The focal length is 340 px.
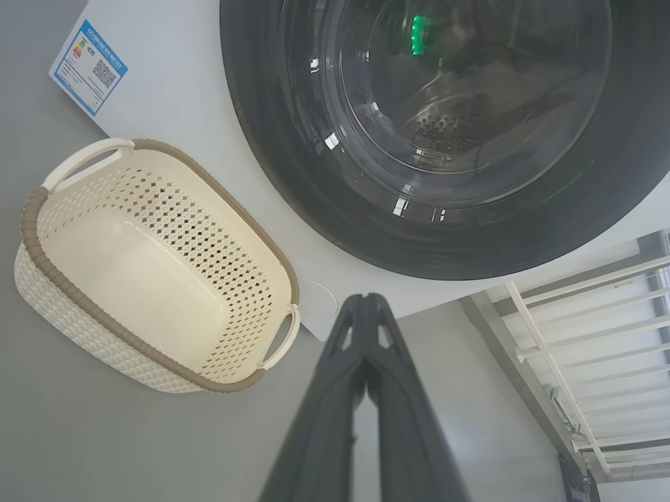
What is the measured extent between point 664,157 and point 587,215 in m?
0.084

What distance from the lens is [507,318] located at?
1.652 metres

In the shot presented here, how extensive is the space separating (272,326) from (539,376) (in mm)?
1896

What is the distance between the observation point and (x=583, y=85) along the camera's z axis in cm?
29.5

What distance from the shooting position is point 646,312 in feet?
4.362

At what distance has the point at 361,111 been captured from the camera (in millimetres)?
393

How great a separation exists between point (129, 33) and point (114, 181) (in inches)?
6.57

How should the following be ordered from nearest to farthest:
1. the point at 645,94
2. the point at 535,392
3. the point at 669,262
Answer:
the point at 645,94
the point at 669,262
the point at 535,392

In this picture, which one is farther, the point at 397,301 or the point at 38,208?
the point at 397,301

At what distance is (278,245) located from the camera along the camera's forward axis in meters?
0.527

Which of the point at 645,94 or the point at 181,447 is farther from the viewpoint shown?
the point at 181,447

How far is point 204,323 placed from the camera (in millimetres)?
527

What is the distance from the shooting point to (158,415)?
42.7 centimetres

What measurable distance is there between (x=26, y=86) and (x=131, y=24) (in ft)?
0.596

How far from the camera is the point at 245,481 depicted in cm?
47.1

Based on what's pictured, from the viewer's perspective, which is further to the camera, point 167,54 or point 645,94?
point 167,54

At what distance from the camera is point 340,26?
13.56 inches

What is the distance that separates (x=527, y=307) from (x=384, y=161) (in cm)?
146.6

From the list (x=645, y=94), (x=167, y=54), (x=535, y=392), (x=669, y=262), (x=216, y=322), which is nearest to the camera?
(x=645, y=94)

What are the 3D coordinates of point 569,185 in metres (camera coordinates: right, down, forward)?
(0.246, -0.068, 0.327)

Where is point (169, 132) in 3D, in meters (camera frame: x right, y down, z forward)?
(-0.209, -0.151, 0.454)

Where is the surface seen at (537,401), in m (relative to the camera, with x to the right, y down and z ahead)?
(1.068, 0.802, 1.682)

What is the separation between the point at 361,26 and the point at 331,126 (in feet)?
0.350
